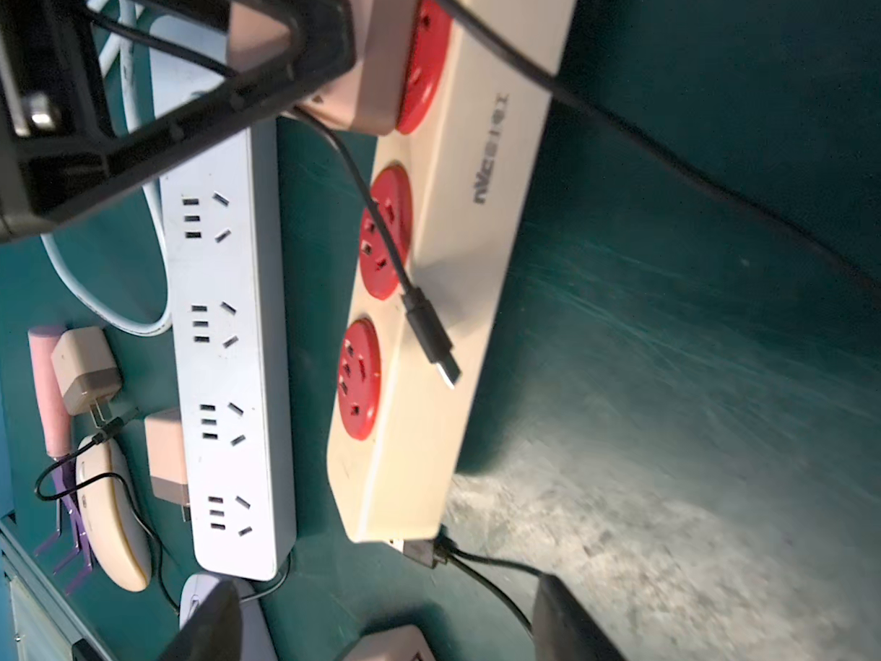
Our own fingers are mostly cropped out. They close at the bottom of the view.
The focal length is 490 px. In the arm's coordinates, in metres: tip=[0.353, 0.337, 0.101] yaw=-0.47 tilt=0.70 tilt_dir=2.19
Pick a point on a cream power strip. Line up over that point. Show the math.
Cream power strip: at (442, 245)
Going straight down, the gripper lands at: (548, 469)
Gap right in the picture ~ -0.016 m
Gap up in the picture ~ 0.068 m
Picture right, in the arm's axes = (cos(yaw), sin(yaw)) = (cos(-0.47), sin(-0.47)) = (0.892, -0.453)
Picture up, in the arm's axes = (-sin(yaw), cos(yaw)) = (0.453, 0.892)
Move = gap right * picture right + gap up * picture up = -0.016 * (0.892, -0.453) + 0.068 * (0.453, 0.892) = (0.017, 0.068) m
New position = tip + move = (0.353, 0.337) + (0.017, 0.068) = (0.370, 0.405) m
Distance to move = sqrt(0.017**2 + 0.068**2) = 0.070 m
Lined up to begin with (within 0.02 m)? 0.070 >= 0.02, so no
